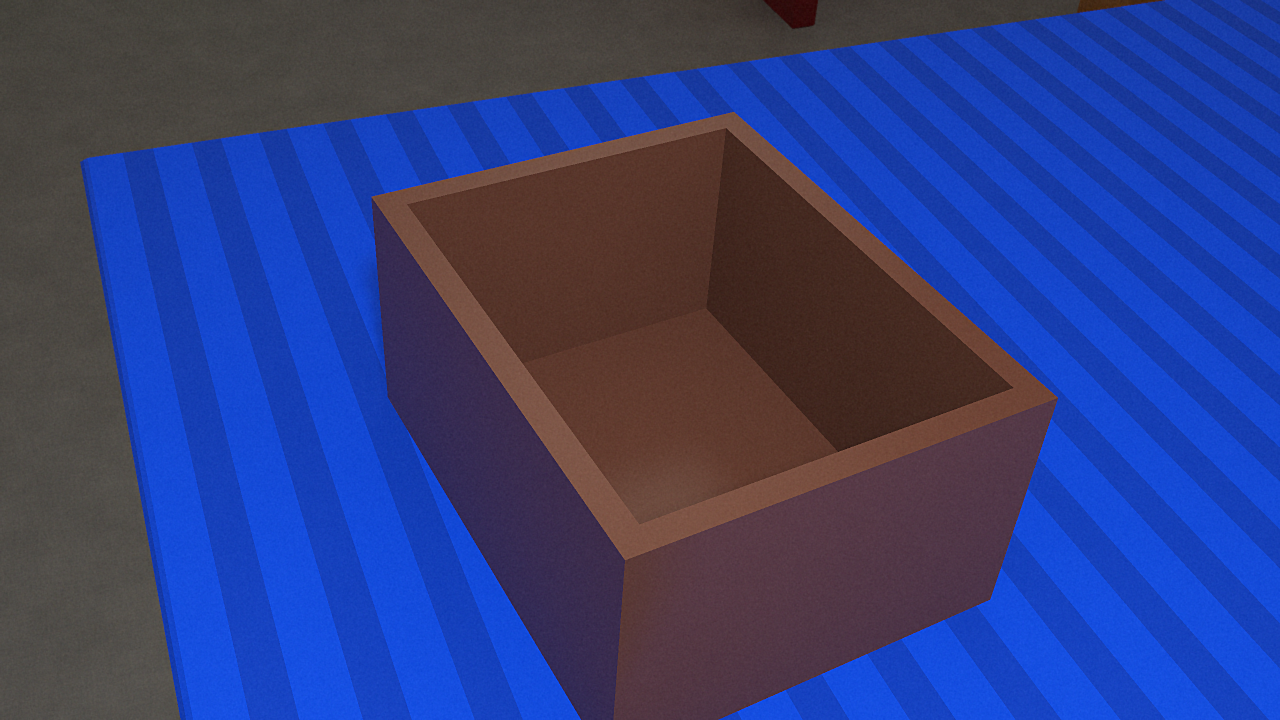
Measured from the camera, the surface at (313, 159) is 13.9 inches away.
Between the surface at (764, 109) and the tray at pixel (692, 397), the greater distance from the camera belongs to the surface at (764, 109).
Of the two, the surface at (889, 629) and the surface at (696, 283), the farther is the surface at (696, 283).
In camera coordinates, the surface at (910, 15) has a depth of 91.3 inches.
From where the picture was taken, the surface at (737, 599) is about 8.2 inches away.
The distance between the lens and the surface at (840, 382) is 10.5 inches.
